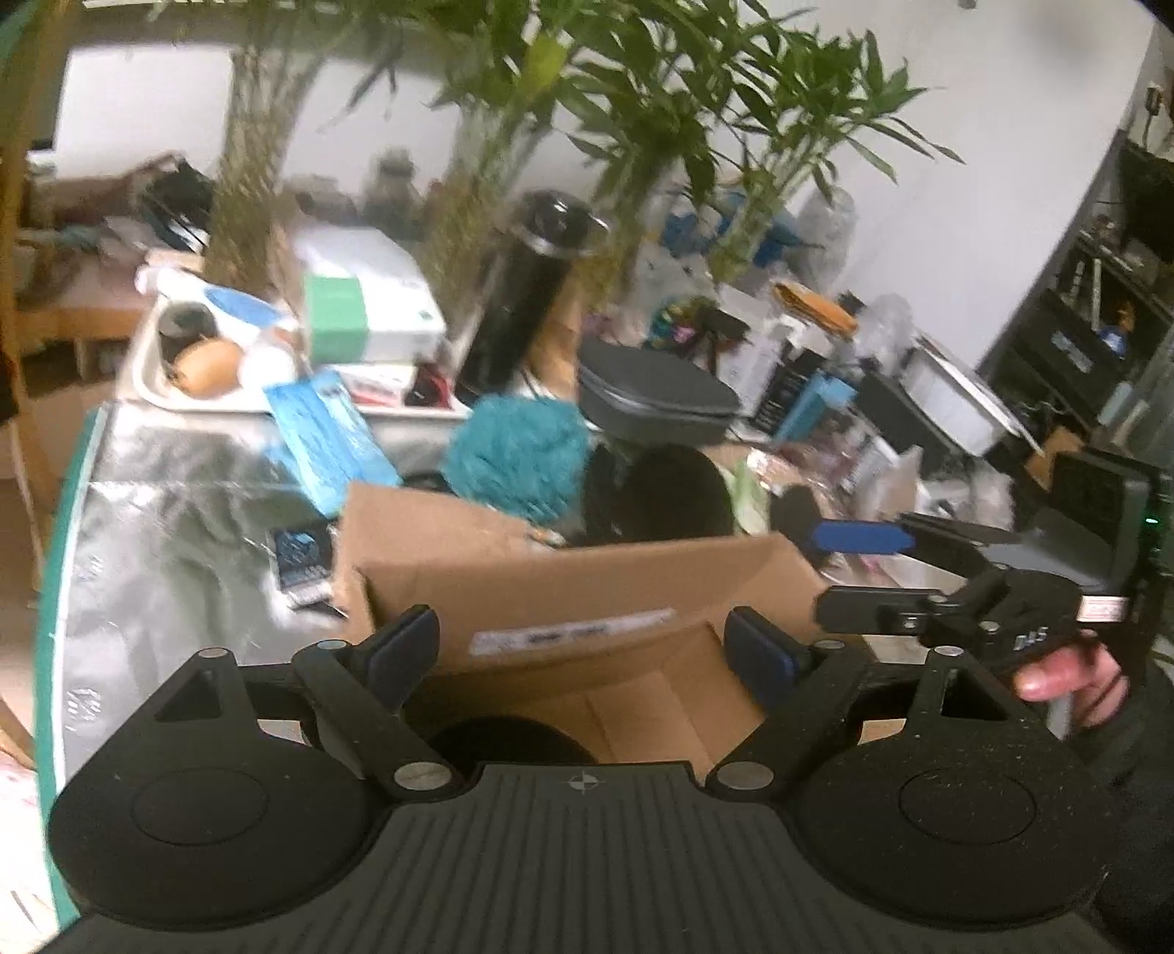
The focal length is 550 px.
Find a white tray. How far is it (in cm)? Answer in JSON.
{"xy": [144, 362], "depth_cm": 37.0}
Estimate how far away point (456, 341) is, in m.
0.651
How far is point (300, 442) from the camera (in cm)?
39.8
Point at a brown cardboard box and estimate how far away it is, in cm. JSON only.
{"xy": [601, 643], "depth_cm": 29.4}
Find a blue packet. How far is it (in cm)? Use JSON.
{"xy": [332, 445], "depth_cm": 41.1}
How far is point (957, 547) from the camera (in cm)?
23.3
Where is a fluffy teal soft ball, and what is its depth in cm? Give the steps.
Location: (515, 459)
Edge pixels: (457, 431), (583, 474)
Span in the image = sqrt((583 - 457)^2 + (474 - 431)^2) = 133 px
Real span ≈ 10.5 cm
Depth = focal length * real span / span in the image = 550 * 10.5 / 133 = 43.4 cm
